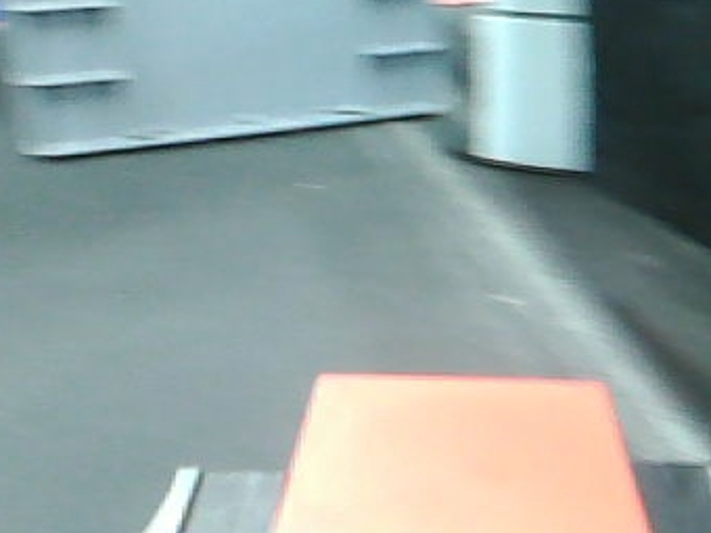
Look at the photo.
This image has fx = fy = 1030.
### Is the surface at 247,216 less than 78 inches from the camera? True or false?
True.

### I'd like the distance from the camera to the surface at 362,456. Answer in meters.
0.103

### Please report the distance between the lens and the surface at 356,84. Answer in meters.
1.008

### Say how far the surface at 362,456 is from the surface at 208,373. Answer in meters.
0.519

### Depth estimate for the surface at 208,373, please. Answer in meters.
0.613

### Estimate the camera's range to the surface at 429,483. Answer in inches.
3.9

